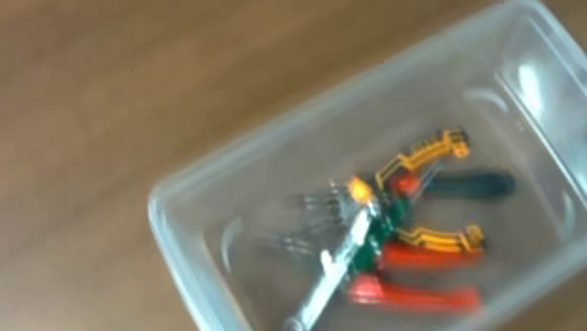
At what distance from the camera does the point at (523, 32) appear? Tell me briefly. The point at (523, 32) appears at a camera distance of 45.0 centimeters.
At what distance from the camera does the point at (332, 83) appear? Tell me briefly. The point at (332, 83) appears at a camera distance of 52.4 centimeters.
At what distance from the camera does the point at (544, 160) appear? Tell me briefly. The point at (544, 160) appears at a camera distance of 48.3 centimeters.
